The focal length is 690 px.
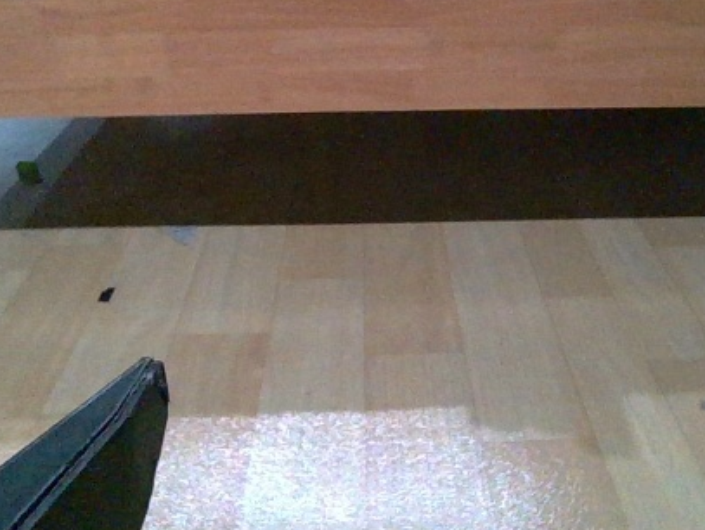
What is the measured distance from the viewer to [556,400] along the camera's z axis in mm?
835

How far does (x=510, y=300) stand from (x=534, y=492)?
1.054ft

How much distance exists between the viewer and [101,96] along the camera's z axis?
0.950 m

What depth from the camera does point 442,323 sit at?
957 mm

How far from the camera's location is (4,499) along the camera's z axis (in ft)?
0.243

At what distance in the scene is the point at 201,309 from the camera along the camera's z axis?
1.006 m

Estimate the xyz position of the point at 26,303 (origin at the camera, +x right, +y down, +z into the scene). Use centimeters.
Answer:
(-47.8, 5.6, 103.2)

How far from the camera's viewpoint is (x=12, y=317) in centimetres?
100.8

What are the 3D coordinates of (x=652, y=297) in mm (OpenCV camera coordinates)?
(431, 46, 977)

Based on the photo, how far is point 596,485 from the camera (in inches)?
28.68

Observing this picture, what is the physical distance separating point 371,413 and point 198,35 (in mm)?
534

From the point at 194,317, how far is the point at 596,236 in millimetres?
640

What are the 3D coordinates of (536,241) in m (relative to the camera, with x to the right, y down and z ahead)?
(0.295, -0.038, 1.097)

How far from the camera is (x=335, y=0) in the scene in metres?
0.871

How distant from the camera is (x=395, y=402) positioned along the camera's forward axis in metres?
0.848

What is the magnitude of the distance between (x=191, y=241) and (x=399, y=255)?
344mm

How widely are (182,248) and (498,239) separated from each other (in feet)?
1.673

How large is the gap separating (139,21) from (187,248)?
375mm
